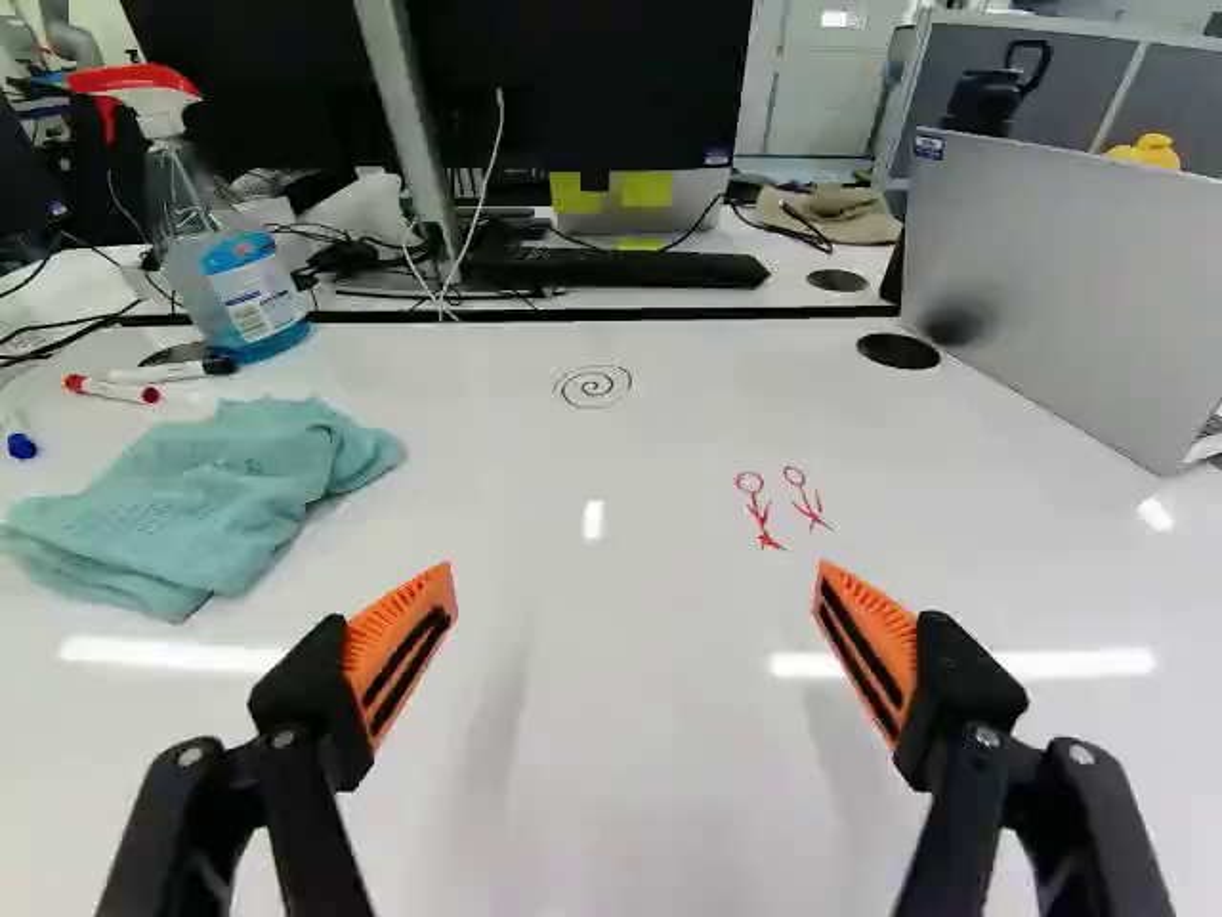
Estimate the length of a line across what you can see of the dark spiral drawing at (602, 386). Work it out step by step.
True span ~ 8.0 cm
Edge pixels: (552, 390), (630, 384)
Span in the image = sqrt((630 - 552)**2 + (390 - 384)**2) = 78 px
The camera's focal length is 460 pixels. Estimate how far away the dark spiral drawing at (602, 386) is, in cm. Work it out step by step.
Distance from the camera = focal length * true span / span in the image = 460 * 8.0 / 78 = 47.2 cm
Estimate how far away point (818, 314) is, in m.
0.616
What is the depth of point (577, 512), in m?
0.327
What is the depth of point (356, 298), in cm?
63.5
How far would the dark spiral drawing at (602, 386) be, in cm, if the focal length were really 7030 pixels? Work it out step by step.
Distance from the camera = focal length * true span / span in the image = 7030 * 8.0 / 78 = 721.0 cm
